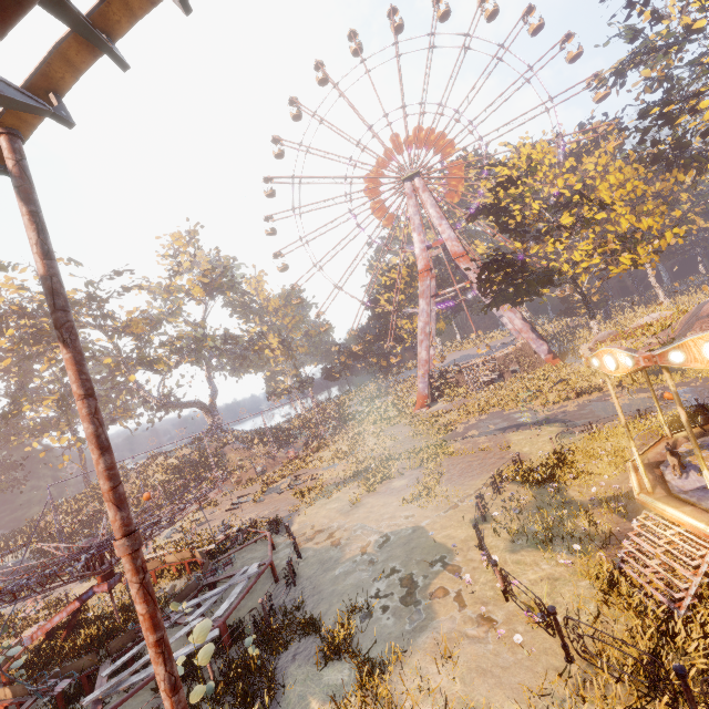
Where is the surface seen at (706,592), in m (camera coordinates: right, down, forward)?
(7.55, 5.10, 7.61)

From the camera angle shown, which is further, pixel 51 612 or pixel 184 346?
pixel 184 346

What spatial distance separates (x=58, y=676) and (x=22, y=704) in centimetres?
115

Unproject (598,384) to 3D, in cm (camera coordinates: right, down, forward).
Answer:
(1759, 219, 2553)

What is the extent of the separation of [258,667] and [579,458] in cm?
1374

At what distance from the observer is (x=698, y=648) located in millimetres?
6160

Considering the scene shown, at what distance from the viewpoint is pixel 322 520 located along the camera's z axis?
58.7 feet

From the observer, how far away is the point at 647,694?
5.59m

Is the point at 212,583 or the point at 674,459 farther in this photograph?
the point at 212,583

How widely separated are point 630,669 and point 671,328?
7.13 m

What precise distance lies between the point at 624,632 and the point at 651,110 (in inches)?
1245

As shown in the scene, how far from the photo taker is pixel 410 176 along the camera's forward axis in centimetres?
4306

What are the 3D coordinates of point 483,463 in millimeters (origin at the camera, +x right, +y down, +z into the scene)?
(6559, 5545, 18016)

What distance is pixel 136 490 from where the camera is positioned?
38.6 m

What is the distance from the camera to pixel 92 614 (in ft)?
48.8

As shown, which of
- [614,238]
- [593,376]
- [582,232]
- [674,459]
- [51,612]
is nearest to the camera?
[674,459]

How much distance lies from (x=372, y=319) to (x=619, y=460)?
4591cm

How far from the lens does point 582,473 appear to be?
13.2 meters

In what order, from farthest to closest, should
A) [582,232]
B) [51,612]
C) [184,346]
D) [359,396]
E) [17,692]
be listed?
1. [359,396]
2. [184,346]
3. [582,232]
4. [51,612]
5. [17,692]

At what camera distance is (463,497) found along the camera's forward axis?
15.1 metres

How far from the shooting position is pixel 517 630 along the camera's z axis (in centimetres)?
780

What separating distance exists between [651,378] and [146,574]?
100 feet

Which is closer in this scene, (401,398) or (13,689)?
(13,689)
